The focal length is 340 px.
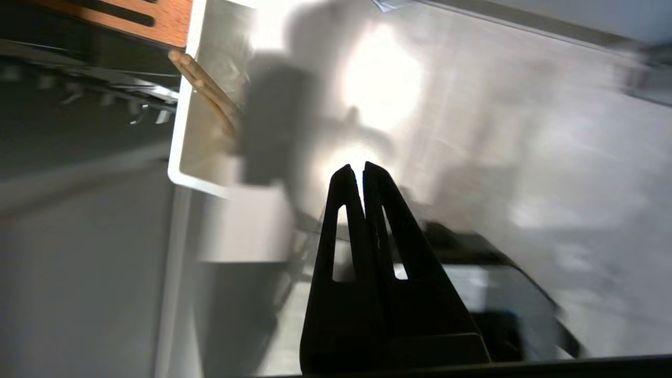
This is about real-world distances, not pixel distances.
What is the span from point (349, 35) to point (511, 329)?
71.2cm

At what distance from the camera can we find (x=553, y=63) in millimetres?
751

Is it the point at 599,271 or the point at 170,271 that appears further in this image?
the point at 599,271

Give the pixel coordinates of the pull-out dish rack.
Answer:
[184, 132]

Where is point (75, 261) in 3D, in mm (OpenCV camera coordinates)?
(-237, 61, 310)

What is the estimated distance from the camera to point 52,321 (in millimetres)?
298

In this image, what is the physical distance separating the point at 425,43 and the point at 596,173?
51.5 cm

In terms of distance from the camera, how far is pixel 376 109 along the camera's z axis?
81.1 cm

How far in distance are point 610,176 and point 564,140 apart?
0.484 ft

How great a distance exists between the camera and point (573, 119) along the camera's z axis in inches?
30.74

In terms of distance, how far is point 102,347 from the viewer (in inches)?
14.35

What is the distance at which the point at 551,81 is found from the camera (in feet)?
2.499

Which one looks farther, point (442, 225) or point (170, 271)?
point (442, 225)

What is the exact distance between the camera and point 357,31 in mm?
769

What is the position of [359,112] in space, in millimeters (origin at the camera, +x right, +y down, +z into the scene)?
(57, -195, 816)

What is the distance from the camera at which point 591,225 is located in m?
0.844

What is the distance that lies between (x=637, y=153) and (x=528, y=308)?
478mm
